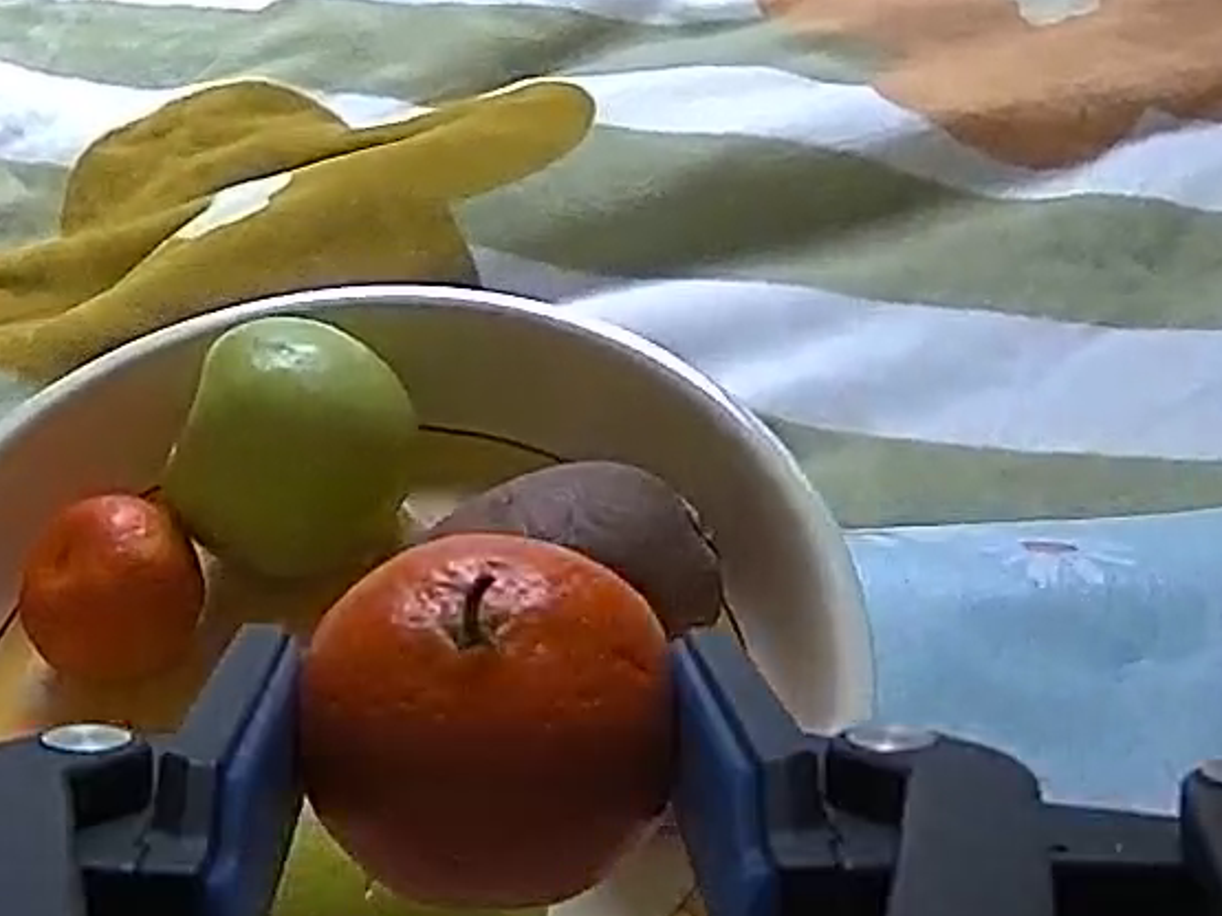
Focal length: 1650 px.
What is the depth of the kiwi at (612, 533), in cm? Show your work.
Physical size ~ 4.5 cm
Endpoints: (499, 486), (721, 578)
Size in pixels = sqrt((721 - 499)**2 + (578 - 486)**2) = 240 px
Depth = focal length * physical size / size in pixels = 1650 * 4.5 / 240 = 30.9 cm
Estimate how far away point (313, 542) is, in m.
0.32
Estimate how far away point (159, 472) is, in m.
0.35
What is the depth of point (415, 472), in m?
0.33
